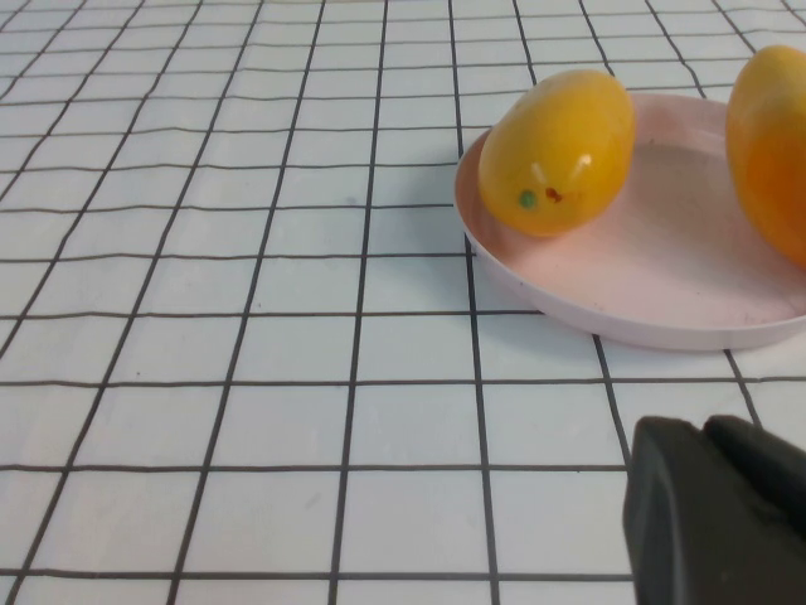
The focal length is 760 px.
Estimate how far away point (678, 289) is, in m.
0.32
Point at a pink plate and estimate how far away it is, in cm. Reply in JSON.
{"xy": [670, 271], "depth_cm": 32.8}
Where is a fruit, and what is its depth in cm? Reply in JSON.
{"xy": [558, 154], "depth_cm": 29.9}
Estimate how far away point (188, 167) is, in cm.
41.3
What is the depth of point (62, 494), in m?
0.26
